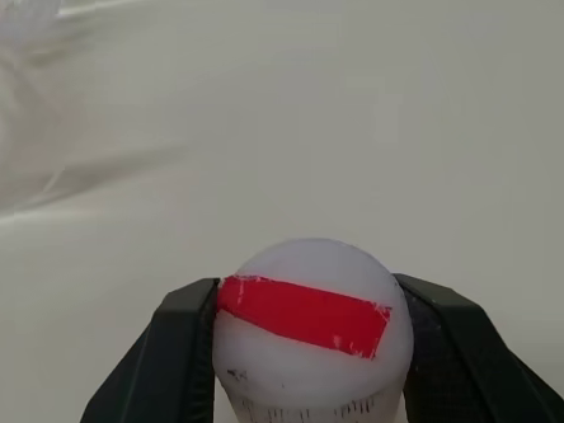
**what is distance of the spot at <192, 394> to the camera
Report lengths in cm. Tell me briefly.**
Seen from the camera, the spot at <192, 394> lies at a depth of 6.2 cm.

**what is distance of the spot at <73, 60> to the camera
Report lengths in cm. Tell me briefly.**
Seen from the camera, the spot at <73, 60> lies at a depth of 20.5 cm.

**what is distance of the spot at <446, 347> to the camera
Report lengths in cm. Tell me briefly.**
Seen from the camera, the spot at <446, 347> lies at a depth of 7.0 cm.

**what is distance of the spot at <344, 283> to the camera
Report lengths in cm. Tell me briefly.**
Seen from the camera, the spot at <344, 283> lies at a depth of 7.9 cm.

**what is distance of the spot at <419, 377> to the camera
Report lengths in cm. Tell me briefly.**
Seen from the camera, the spot at <419, 377> lies at a depth of 7.9 cm.

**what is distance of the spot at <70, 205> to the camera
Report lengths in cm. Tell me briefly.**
Seen from the camera, the spot at <70, 205> lies at a depth of 16.0 cm.

